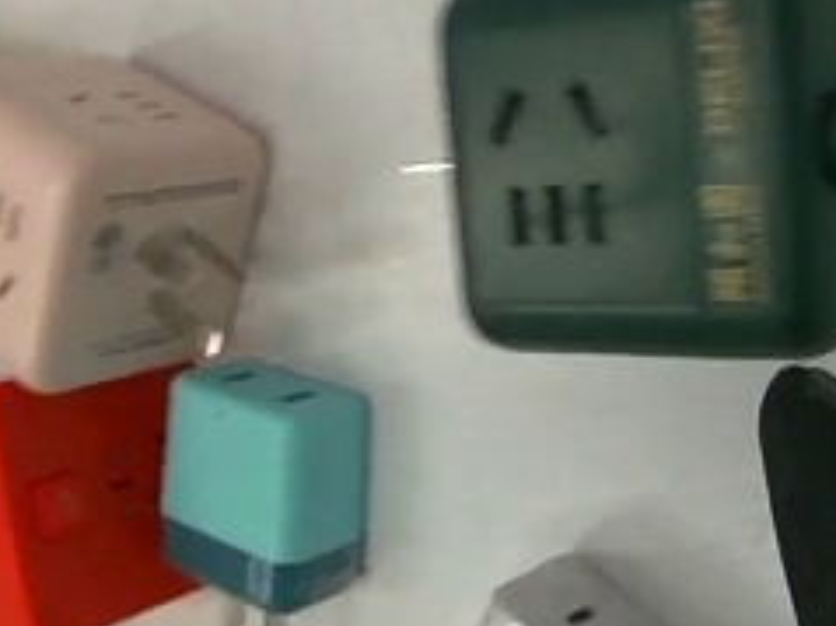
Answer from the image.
1. Turn this picture upside down. Is the red cube at [40, 512] then on the right or left of the teal plug?
(a) left (b) right
b
2. If the dark green cube socket were perfectly sharp in this shot, would any blur on the peach cube at [78, 218] come from it being in front of the focus or behind the focus?
(a) behind the focus (b) in front of the focus
a
3. After a top-bottom mirror of this image, would the red cube at [40, 512] sit in the right or left half?
(a) left (b) right
a
4. If you packed items into a bag while scanning the picture left to right, would the teal plug go in after the peach cube at [78, 218]?
(a) no (b) yes
b
5. In a depth map where nearer surfaces are rendered brighter, which of the peach cube at [78, 218] or the dark green cube socket would appear darker?
(a) the dark green cube socket (b) the peach cube
b
6. If you scatter-plot the objects' pixel coordinates on matplotlib's default y-up axes without inverting them, which of the teal plug or the peach cube at [78, 218] is plotted lower?
(a) the teal plug (b) the peach cube
b
